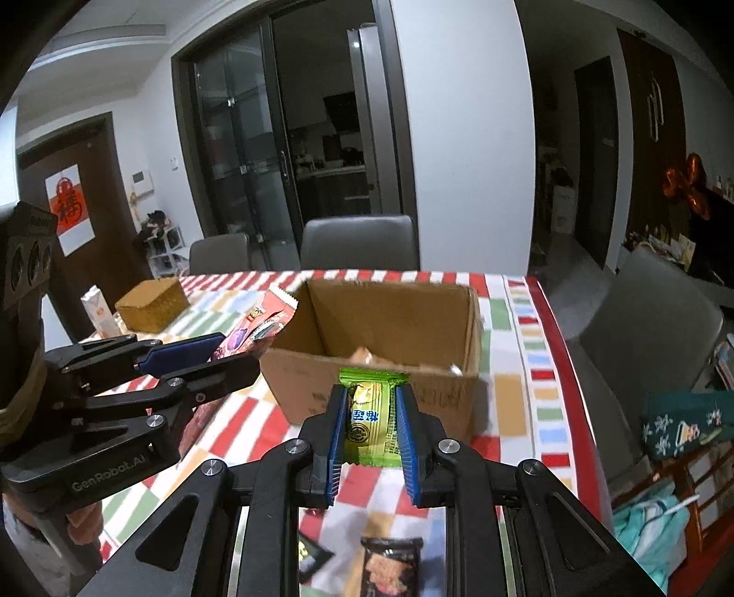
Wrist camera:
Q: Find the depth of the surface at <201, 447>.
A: 332 millimeters, roughly.
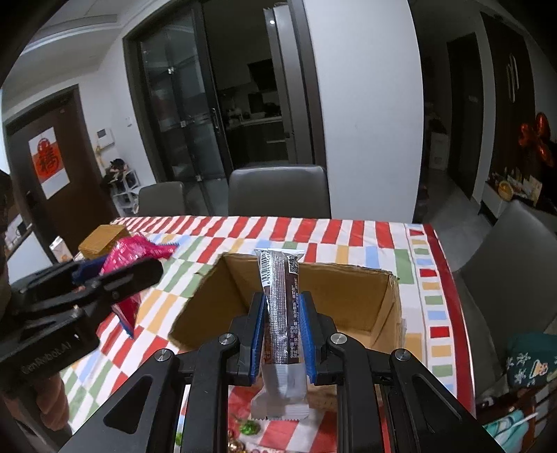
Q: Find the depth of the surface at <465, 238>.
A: 1386 millimeters, roughly.
